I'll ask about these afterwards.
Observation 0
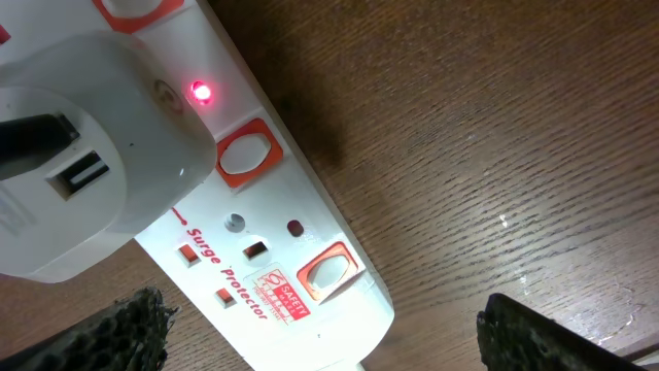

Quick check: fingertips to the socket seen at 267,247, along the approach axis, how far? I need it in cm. Roughly 2.9 cm.
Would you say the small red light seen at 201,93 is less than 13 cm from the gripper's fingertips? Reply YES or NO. YES
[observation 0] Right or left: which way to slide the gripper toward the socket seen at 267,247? Left, no doubt.
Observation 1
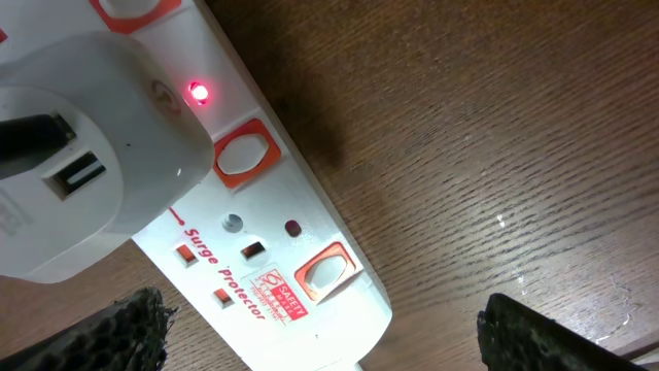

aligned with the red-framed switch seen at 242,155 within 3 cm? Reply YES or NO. NO
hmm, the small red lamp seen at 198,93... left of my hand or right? Left, I think.
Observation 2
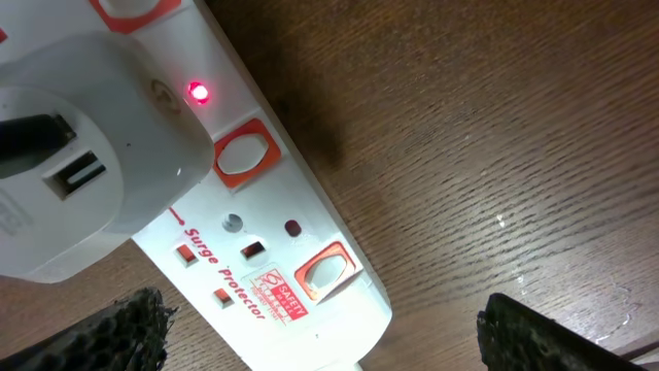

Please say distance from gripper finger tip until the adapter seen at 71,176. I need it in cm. Around 7.1 cm, I'd say.
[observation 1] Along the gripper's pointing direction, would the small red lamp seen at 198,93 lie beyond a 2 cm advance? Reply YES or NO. YES
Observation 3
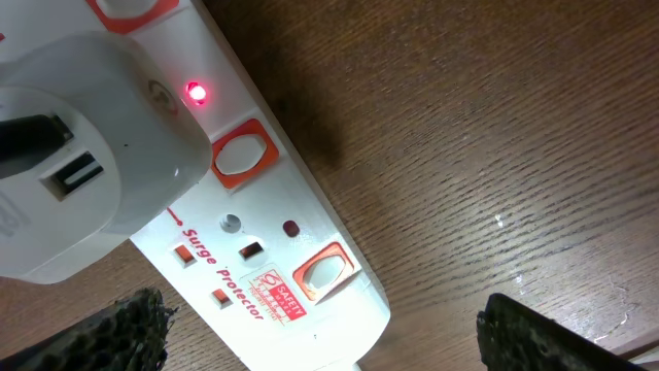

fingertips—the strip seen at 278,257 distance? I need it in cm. Around 3.4 cm, I'd say.
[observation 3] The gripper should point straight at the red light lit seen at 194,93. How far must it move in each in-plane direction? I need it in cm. 4.1 cm left and 5.4 cm up, roughly.
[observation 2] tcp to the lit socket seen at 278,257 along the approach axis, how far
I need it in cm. Around 2.9 cm forward.
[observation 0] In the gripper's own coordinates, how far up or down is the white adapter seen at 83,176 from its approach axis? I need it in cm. I'd say 4.1 cm up.
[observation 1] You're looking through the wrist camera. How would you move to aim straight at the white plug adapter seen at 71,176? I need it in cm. The offset is 5.8 cm left and 4.1 cm up.
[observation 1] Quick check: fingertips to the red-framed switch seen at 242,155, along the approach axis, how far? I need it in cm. Looks like 3.3 cm.
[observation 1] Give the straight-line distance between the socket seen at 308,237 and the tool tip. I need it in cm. About 3.2 cm.
